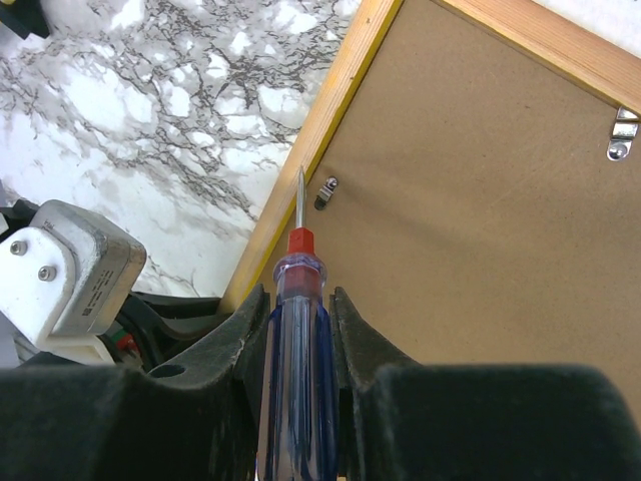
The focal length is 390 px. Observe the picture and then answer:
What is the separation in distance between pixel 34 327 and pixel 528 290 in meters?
0.213

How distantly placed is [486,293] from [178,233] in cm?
24.1

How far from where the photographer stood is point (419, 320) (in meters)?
0.232

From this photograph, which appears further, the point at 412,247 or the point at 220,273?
the point at 220,273

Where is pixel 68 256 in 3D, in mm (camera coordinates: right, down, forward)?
(-91, 4, 138)

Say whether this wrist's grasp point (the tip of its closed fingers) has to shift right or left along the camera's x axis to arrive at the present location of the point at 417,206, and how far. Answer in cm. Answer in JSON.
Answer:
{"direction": "right", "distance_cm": 5.6}

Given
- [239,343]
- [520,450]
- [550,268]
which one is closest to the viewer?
[520,450]

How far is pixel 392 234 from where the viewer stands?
8.79 inches

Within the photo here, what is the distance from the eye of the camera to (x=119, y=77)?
0.304m

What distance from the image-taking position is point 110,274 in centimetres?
14.7

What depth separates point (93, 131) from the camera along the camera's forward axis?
340mm

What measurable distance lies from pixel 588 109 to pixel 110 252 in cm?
20.0

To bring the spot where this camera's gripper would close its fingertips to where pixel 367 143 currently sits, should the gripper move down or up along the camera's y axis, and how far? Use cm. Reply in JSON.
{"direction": "up", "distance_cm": 7.4}

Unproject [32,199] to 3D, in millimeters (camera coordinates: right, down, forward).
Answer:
(-322, -48, 428)

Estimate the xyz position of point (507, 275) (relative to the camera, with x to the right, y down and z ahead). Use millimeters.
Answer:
(94, 16, 200)

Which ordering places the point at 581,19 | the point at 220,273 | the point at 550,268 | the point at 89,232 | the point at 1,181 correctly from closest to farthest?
the point at 89,232
the point at 581,19
the point at 550,268
the point at 220,273
the point at 1,181

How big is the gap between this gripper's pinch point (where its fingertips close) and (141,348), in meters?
0.099

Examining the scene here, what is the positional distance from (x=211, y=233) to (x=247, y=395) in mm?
256

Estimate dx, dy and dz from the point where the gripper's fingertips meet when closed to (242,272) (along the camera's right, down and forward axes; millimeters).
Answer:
(-51, 1, 127)

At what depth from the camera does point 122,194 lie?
1.139ft

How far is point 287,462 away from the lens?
0.087m

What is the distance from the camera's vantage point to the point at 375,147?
0.213 metres

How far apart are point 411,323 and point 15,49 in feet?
1.391

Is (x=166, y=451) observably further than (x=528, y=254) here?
No

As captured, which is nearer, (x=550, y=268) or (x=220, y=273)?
(x=550, y=268)

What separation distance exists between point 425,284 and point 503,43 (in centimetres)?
12.4

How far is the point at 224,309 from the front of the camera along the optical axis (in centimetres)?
29.4
